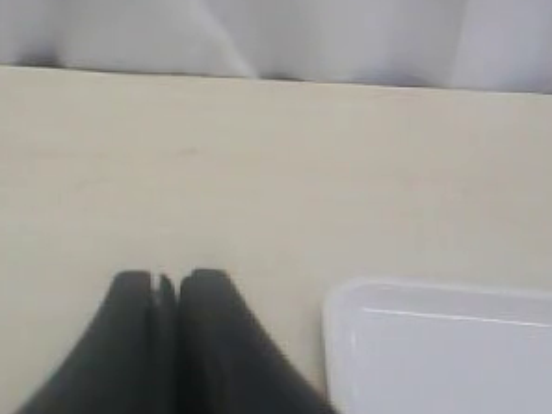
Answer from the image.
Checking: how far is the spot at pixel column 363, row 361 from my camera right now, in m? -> 0.437 m
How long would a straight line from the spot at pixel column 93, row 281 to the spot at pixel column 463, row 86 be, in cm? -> 35.9 cm
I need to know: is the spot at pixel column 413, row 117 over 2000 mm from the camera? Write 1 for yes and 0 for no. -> 0
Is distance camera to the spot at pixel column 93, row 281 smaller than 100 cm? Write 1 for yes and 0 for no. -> 1
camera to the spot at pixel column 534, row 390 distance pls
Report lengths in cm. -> 43.0 cm
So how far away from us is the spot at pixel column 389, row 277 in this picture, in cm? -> 49.4 cm
